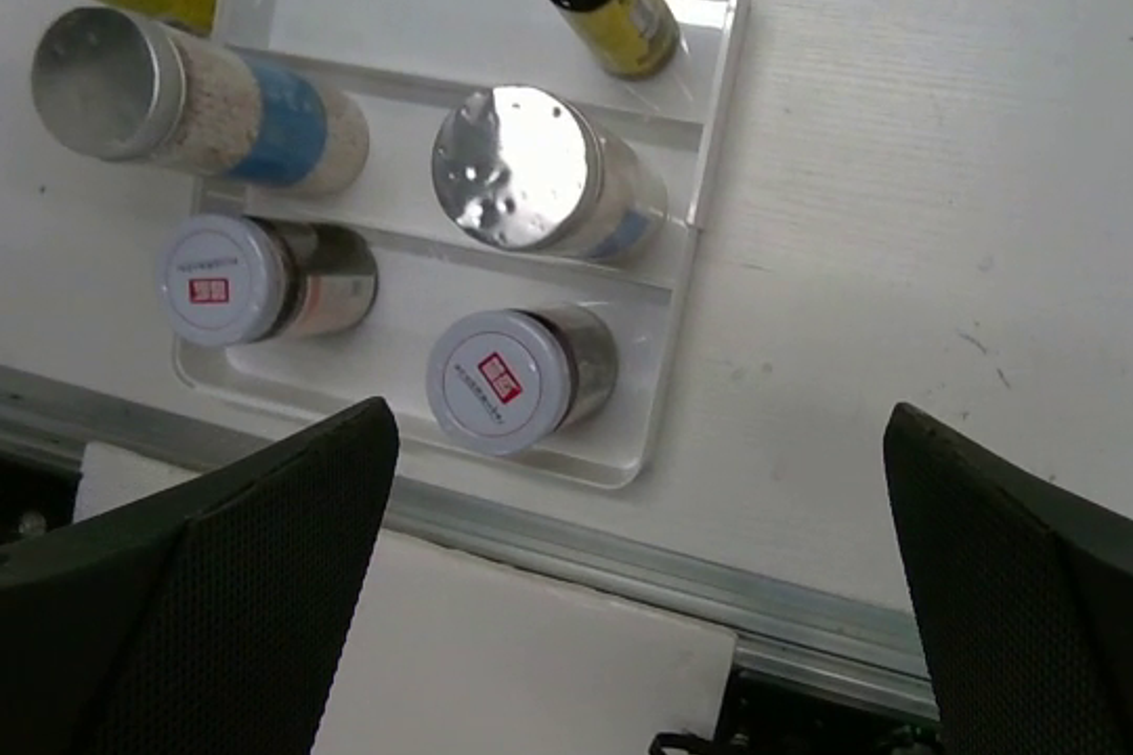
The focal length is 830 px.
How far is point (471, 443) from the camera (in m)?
0.35
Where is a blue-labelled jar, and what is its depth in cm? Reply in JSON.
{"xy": [129, 89], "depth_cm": 30.8}
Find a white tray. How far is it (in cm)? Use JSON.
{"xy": [408, 5], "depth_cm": 44.3}
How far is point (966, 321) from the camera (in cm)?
40.4
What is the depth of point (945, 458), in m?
0.12
